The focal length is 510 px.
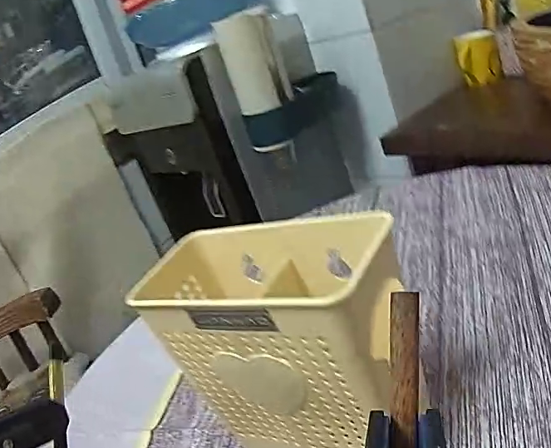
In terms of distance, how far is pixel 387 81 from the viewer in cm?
88.9

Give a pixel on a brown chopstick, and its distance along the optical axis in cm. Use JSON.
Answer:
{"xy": [402, 357], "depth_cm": 11.8}

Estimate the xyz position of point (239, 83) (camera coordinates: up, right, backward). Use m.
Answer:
(0.228, -0.065, -0.815)

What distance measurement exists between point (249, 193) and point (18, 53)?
0.635 meters

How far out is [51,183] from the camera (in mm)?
997

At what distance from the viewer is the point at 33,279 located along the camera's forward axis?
3.204 ft

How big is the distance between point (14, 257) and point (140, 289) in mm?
805

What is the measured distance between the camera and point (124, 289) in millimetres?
1112

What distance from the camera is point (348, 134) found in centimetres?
101.8

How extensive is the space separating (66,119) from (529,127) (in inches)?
34.85

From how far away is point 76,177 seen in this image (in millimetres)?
1033

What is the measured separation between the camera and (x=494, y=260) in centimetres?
43.0

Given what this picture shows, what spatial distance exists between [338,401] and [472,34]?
0.955 m

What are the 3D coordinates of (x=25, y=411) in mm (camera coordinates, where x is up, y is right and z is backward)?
(-78, -119, -202)

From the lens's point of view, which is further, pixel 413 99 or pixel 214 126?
pixel 413 99

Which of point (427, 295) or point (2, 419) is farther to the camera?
point (427, 295)

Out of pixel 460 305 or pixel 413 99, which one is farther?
pixel 413 99

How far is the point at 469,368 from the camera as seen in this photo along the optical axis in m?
0.332
